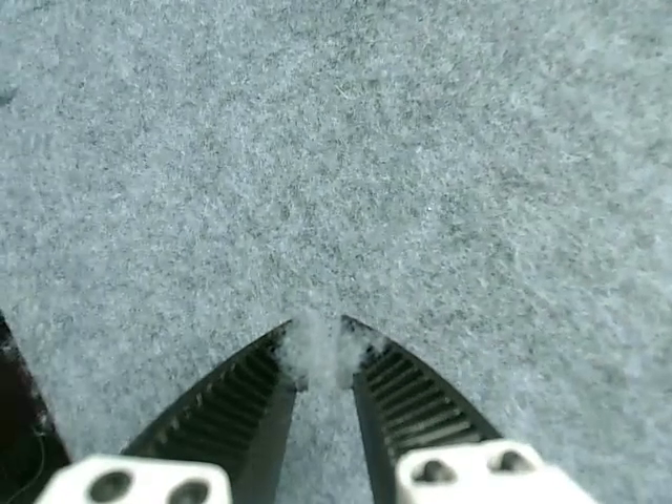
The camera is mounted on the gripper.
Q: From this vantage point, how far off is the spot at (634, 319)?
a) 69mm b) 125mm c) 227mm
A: b)
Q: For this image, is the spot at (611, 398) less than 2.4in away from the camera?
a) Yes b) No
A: b)
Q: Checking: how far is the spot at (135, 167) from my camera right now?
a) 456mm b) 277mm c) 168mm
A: c)
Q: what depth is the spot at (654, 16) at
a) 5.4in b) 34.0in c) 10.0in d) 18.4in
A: a)
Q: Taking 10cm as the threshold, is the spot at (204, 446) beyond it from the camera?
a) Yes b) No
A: b)
